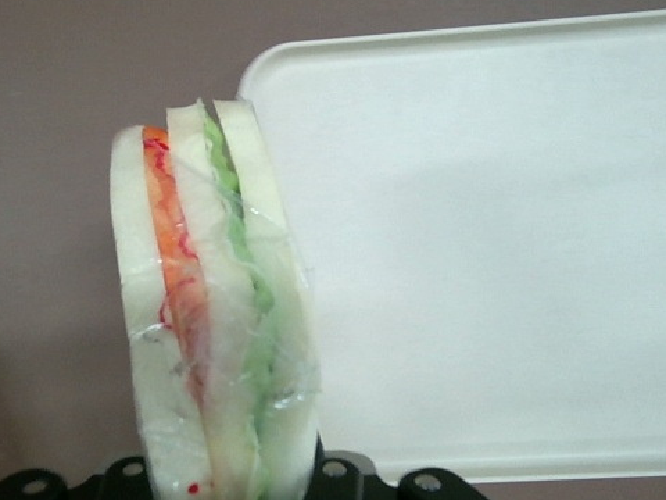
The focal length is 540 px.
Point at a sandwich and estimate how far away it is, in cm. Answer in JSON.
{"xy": [210, 345], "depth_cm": 12.6}
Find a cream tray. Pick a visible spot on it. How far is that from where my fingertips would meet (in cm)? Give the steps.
Where the fingertips would meet: pixel (245, 425), depth ≈ 16.3 cm
Cream tray: pixel (504, 247), depth ≈ 31.6 cm
Ahead = object depth − fingertip depth = 31.6 − 16.3 = 15.3 cm
Right of the fingertips ≈ 14.1 cm
Down from the fingertips ≈ -5.6 cm
Distance = √(ahead² + right² + down²) = √(15.3² + 14.1² + (-5.6)²) = 21.5 cm
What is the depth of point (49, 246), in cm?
33.7
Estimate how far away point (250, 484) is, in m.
0.111
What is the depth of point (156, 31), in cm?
32.5
